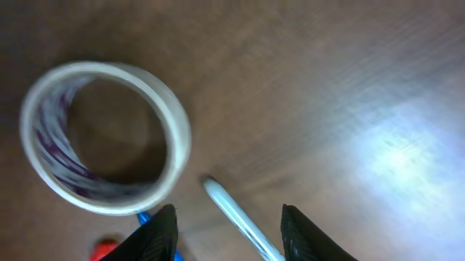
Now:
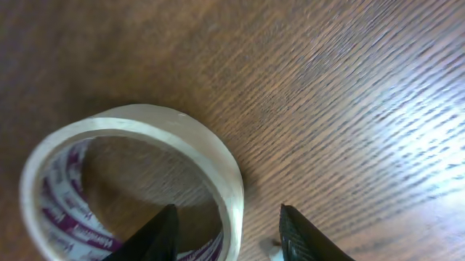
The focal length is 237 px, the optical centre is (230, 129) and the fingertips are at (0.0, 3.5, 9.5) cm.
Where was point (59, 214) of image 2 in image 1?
[48, 140]
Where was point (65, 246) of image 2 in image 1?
[50, 162]
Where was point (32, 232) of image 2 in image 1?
[27, 148]
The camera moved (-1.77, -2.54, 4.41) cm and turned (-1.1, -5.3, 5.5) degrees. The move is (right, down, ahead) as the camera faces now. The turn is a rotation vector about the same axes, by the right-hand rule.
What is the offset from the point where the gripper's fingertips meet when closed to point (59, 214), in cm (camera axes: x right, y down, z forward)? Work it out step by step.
In image 1: (48, 140)
Lens distortion: small
Corrected for the turn = (48, 140) rotated by (1.1, 5.3, -5.5) degrees = (82, 150)
Parallax in y = 150 - 214 = -64 px
Pixels from centre = 150 - 129 = 21 px
Depth = (focal length * move down - pixels from centre * move ahead) / parallax = (237 * (-2.54) - 21 * 4.41) / (-64) = (-601.98 - 92.61) / (-64) = -694.59 / (-64) = 10.9 cm
Right of the camera ≈ -8.0 cm
Down from the camera ≈ 4.0 cm
From the fingertips = (right, down, depth) - fingertips = (-8.0, 4.0, 10.9) - (0.0, 3.5, 9.5) = (-8.0, 0.5, 1.4) cm
Between the fingers? no
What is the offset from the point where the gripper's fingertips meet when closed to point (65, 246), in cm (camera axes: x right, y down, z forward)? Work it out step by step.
In image 1: (50, 162)
Lens distortion: small
Corrected for the turn = (50, 162) rotated by (1.1, 5.3, -5.5) degrees = (86, 170)
Parallax in y = 170 - 246 = -76 px
Pixels from centre = 170 - 129 = 41 px
Depth = (focal length * move down - pixels from centre * move ahead) / parallax = (237 * (-2.54) - 41 * 4.41) / (-76) = (-601.98 - 180.81) / (-76) = -782.79 / (-76) = 10.3 cm
Right of the camera ≈ -7.3 cm
Down from the camera ≈ 5.2 cm
From the fingertips = (right, down, depth) - fingertips = (-7.3, 5.2, 10.3) - (0.0, 3.5, 9.5) = (-7.3, 1.7, 0.8) cm
Between the fingers? no
